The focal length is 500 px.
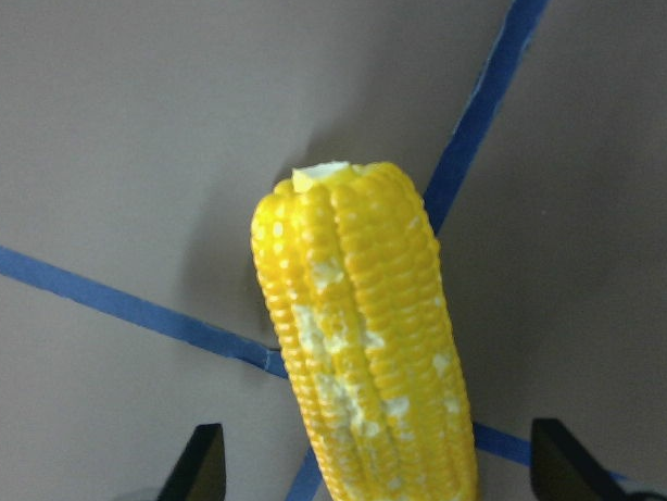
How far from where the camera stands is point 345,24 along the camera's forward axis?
154 mm

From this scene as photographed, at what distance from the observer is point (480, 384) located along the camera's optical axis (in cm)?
18.4

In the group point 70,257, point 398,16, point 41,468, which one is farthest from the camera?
point 41,468

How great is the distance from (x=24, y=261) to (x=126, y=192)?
45 millimetres

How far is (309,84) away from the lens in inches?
6.23

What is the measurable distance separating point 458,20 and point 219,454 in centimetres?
14.5

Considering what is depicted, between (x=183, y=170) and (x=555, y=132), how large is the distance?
12.1 cm

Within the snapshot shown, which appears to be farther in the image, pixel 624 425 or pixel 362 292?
pixel 624 425

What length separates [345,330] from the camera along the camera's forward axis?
126mm

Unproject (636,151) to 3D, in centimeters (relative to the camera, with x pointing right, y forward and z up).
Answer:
(9.7, 16.2, 3.2)

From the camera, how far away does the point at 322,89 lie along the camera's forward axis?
15.9 cm

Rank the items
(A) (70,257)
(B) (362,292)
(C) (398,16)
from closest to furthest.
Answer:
(B) (362,292) → (C) (398,16) → (A) (70,257)

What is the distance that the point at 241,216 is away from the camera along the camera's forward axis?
6.66 inches

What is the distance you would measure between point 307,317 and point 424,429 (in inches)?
1.76

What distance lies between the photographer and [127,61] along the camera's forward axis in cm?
15.7

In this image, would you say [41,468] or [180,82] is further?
[41,468]

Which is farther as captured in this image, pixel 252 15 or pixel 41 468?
pixel 41 468

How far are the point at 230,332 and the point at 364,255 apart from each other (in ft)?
0.257

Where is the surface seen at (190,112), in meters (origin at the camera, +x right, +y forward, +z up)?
(-0.046, 0.161, 0.044)

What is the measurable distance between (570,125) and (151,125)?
0.440ft

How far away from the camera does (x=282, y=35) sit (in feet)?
0.507

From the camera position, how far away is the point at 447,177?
0.165 m

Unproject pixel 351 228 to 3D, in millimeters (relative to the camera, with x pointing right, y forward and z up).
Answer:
(4, 121, 5)
